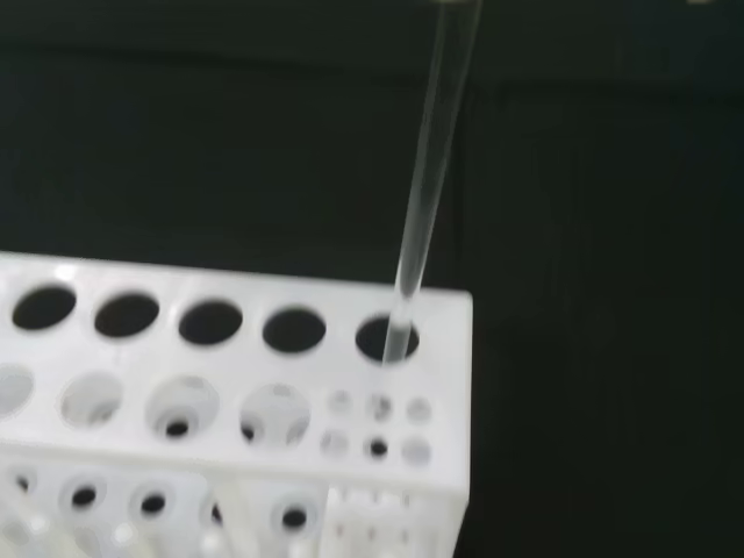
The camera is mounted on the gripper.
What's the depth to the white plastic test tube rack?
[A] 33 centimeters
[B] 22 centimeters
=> [B]
